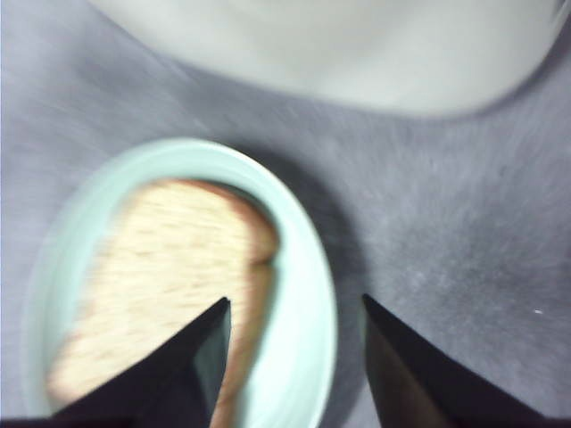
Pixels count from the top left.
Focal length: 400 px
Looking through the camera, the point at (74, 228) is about twenty-five centimetres away.
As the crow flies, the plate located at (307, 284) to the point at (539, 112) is thirteen centimetres.
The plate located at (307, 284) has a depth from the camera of twenty centimetres.
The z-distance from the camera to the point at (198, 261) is twenty-one centimetres.
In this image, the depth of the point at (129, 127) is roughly twenty-nine centimetres.
